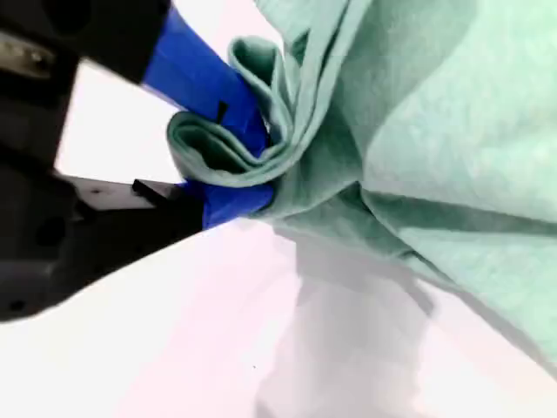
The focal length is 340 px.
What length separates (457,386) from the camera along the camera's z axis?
0.080 meters

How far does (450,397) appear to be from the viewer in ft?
0.263
